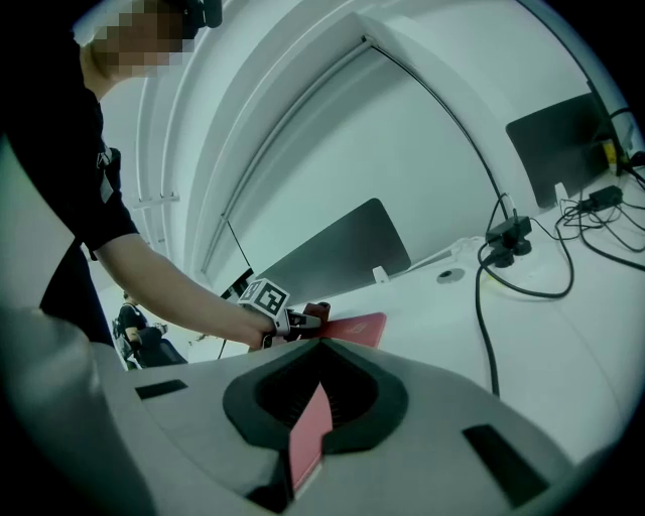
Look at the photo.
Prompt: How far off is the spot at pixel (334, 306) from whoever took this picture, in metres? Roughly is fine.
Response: 0.52

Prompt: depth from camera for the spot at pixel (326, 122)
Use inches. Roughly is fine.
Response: 25

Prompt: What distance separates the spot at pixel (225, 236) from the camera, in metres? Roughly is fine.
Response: 1.52

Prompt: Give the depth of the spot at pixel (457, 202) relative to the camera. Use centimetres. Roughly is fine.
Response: 47

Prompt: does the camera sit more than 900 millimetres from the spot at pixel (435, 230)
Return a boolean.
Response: false

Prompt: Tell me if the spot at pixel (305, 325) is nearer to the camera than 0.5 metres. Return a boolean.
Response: true

